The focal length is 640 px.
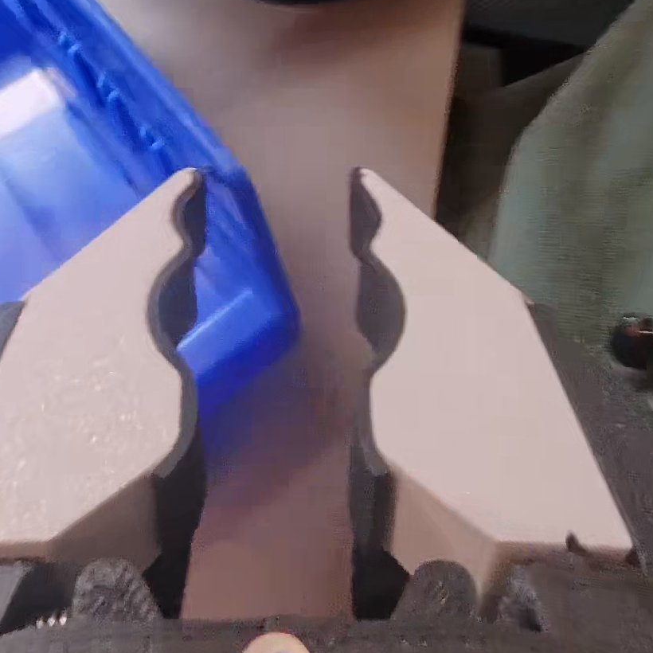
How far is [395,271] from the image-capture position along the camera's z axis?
10.2 cm

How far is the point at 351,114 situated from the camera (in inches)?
10.17

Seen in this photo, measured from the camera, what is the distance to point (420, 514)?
7.3 cm

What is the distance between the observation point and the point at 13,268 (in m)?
0.243
